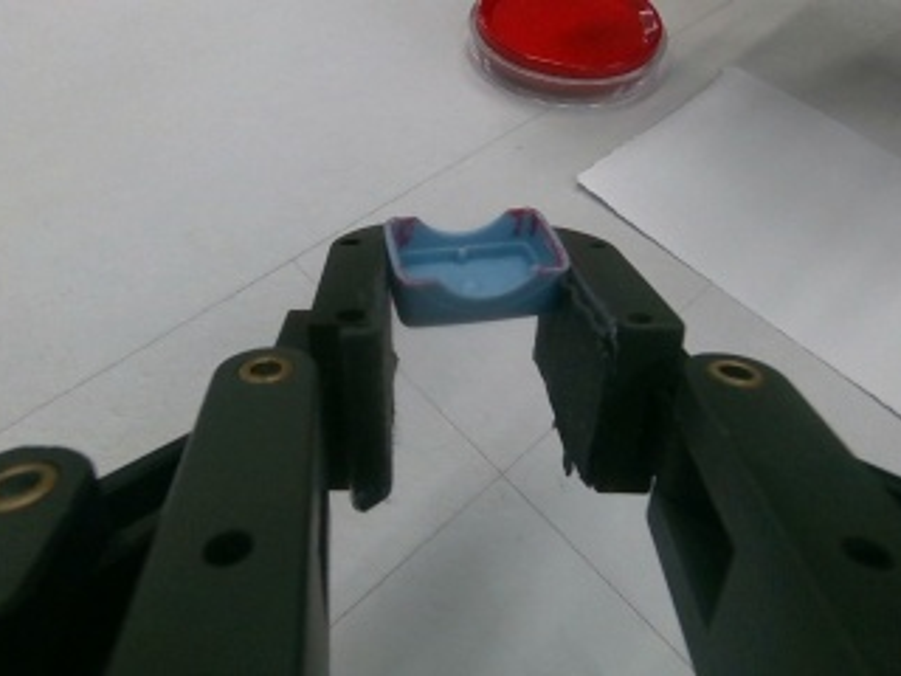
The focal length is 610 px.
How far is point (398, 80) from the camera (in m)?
0.244
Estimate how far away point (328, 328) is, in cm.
8.3
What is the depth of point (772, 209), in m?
0.210
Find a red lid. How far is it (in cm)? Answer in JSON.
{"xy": [567, 38], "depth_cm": 24.2}
